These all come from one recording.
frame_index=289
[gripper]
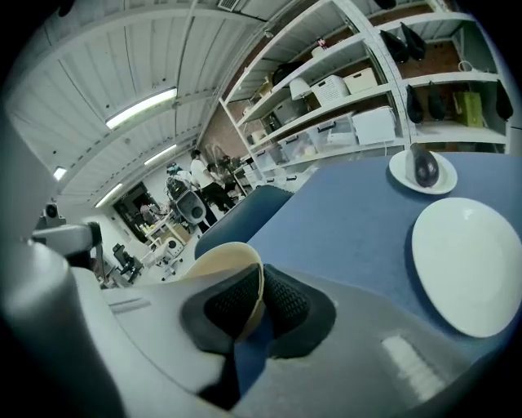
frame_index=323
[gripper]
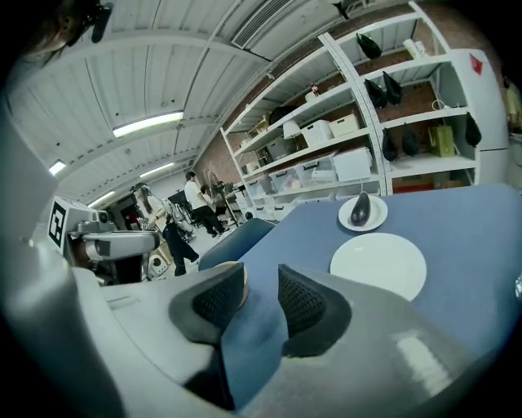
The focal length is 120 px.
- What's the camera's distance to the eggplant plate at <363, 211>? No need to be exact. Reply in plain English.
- Looking through the camera, the eggplant plate at <363, 211> is about 22 centimetres away.
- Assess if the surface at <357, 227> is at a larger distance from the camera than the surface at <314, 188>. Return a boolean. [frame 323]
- false
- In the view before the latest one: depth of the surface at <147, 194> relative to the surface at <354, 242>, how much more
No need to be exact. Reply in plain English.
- The offset in depth of the surface at <147, 194> relative to the surface at <354, 242> is 371 centimetres.
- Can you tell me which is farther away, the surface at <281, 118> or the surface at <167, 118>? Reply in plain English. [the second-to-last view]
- Between the surface at <167, 118> and the surface at <281, 118>, the one that lies farther from the camera is the surface at <167, 118>.
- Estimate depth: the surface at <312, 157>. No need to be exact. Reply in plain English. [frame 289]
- The depth of the surface at <312, 157> is 120 centimetres.
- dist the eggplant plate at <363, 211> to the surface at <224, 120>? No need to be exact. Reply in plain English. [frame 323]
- Taking depth into account, the eggplant plate at <363, 211> and the surface at <224, 120> are 325 centimetres apart.
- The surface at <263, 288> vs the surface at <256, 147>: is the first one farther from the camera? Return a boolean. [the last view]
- false
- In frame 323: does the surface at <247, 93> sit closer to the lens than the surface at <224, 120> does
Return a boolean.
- true
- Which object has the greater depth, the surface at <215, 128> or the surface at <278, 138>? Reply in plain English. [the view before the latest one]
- Measured from the camera, the farther of the surface at <215, 128> and the surface at <278, 138> is the surface at <215, 128>.
